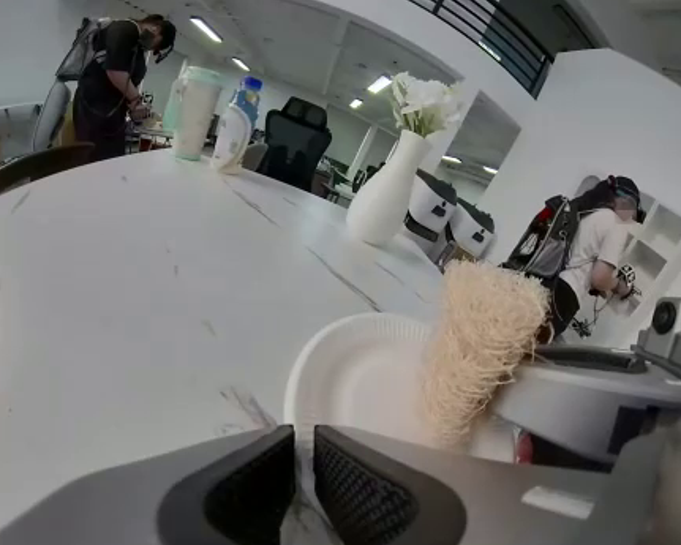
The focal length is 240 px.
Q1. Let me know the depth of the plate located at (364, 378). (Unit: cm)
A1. ~14.7 cm

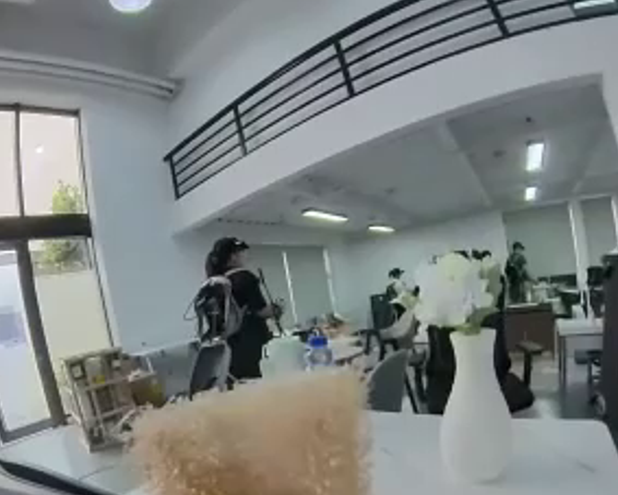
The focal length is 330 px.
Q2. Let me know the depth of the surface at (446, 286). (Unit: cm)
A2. ~39.8 cm

